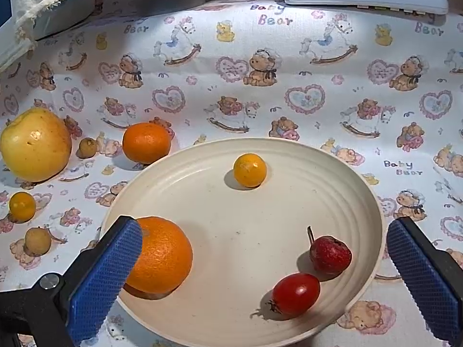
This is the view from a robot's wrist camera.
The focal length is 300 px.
Prompt: Does the tiny brown fruit at (87, 148) sit sideways between the small yellow fruit at (250, 170) and the image's left edge?
A. yes B. no
Response: A

Prompt: With one ping from a sonar on the camera, would it pick up the echo off the small red stemmed fruit at (330, 254) after the one off the tiny brown fruit at (87, 148)?
A. yes B. no
Response: B

Prompt: Compared with the small red stemmed fruit at (330, 254), does the small yellow fruit at (250, 170) need the focus ring turned more toward infinity?
A. no B. yes
Response: B

Prompt: Poking the small yellow fruit at (250, 170) so it drifts away from the tiny brown fruit at (87, 148): right or left side, as the camera sees it?
A. left B. right
Response: A

Prompt: Panning which way, right or left, would carry the small red stemmed fruit at (330, 254) out of view before it ever reaches the centre?
A. right B. left
Response: B

